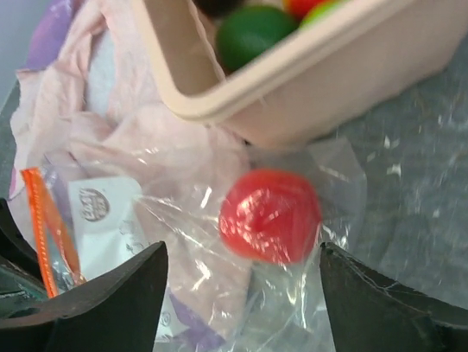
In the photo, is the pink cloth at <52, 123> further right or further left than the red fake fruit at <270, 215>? left
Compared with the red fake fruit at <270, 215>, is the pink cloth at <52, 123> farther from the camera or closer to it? farther
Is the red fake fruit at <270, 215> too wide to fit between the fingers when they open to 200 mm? no
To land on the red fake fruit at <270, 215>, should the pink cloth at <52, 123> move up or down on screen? down
